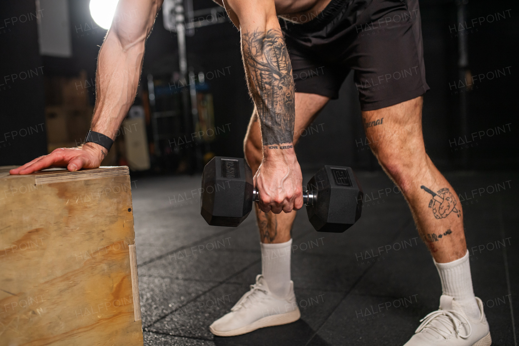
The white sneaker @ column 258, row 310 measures 11 cm across.
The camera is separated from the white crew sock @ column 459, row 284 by 129 cm.
